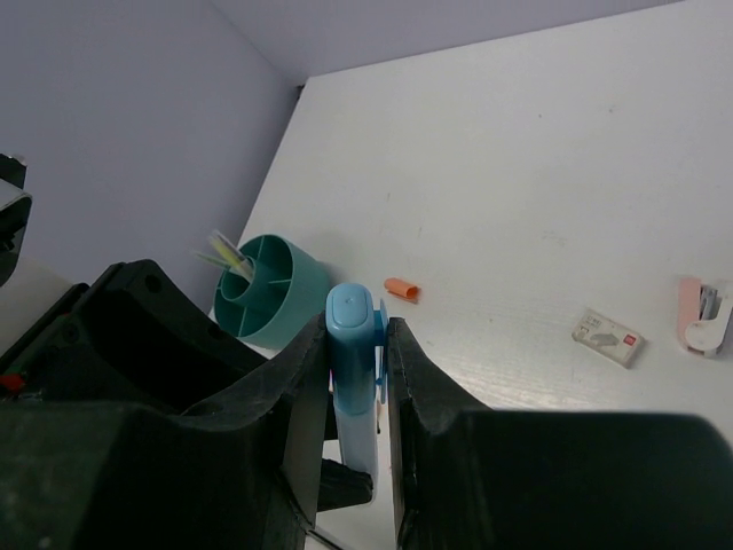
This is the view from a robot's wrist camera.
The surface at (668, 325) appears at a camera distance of 15.9 inches.
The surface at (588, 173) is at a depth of 19.7 inches.
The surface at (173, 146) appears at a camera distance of 29.7 inches.
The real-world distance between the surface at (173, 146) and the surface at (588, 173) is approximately 25.2 inches.
